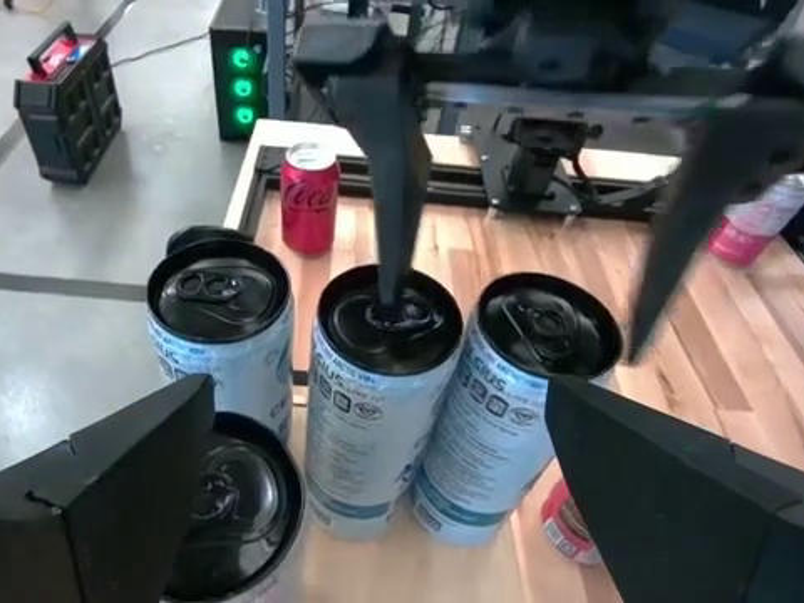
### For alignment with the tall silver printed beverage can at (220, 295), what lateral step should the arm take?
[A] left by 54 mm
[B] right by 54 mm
A

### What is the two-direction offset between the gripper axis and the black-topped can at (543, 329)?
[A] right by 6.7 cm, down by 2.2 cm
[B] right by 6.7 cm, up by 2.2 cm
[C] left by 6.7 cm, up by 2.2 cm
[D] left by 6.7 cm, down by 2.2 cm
A

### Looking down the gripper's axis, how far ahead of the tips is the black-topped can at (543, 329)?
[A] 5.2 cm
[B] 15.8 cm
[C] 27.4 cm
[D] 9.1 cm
D

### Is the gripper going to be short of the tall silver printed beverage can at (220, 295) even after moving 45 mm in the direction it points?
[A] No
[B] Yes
B

